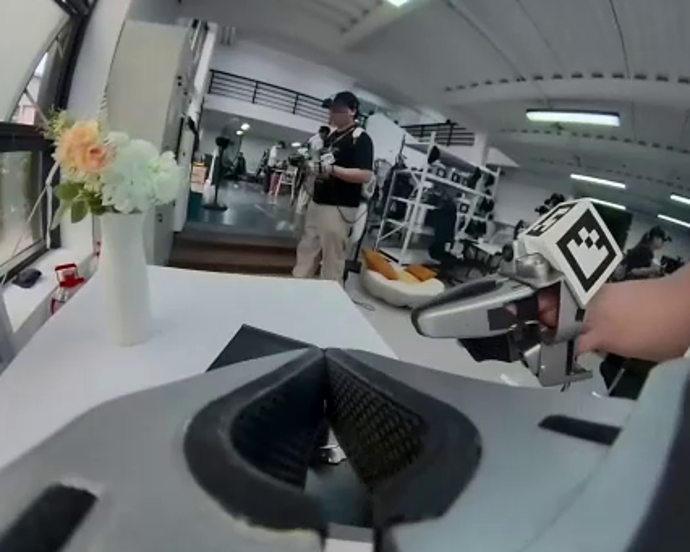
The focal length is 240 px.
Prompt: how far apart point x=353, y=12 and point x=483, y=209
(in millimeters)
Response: 3875

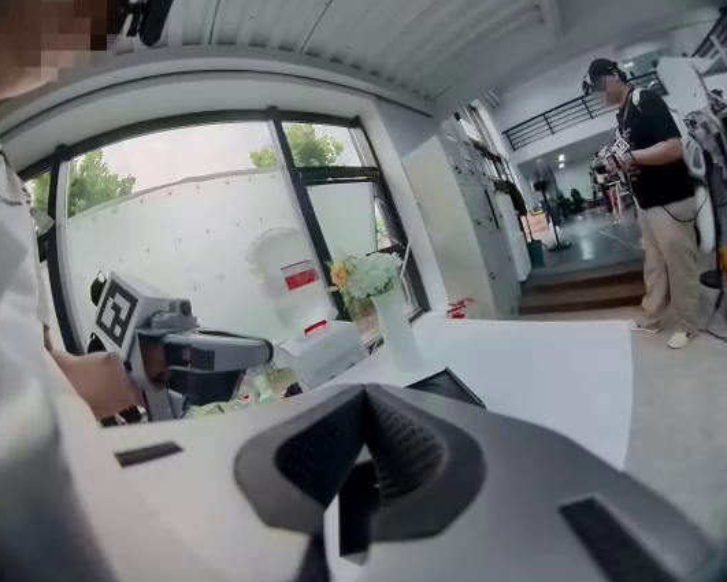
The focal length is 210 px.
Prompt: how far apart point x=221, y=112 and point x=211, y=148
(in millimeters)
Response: 347

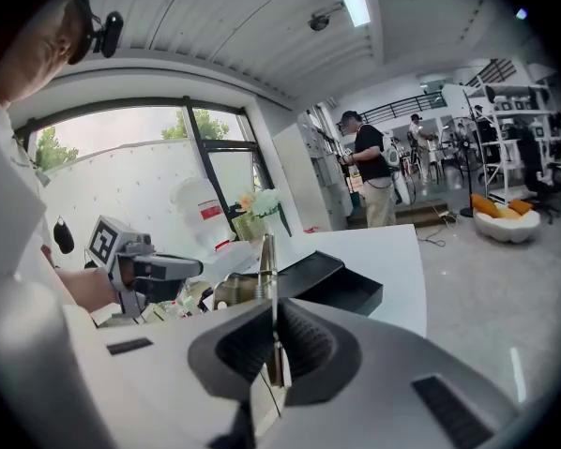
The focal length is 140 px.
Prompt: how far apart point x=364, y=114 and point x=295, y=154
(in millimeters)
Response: 5939

